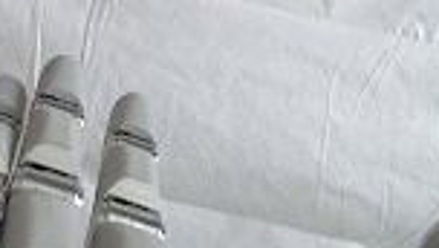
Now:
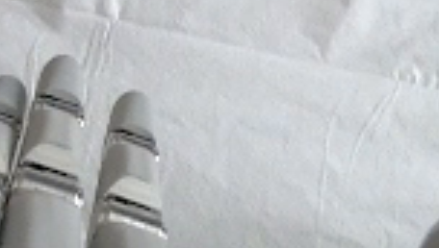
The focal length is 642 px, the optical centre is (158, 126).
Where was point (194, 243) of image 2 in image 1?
[198, 194]
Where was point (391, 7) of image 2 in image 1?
out of view
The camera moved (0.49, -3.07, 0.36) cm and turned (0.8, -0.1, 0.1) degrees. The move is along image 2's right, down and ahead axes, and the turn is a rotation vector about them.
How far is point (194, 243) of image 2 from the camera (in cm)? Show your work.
Same point in image 1: (198, 194)
Lens distortion: small, but non-square pixels can throw off triangulation
Depth by eye ≈ 55.9 cm
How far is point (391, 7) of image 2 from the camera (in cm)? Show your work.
Same point in image 1: out of view, so can't triangulate
Depth by eye ≈ 60.3 cm
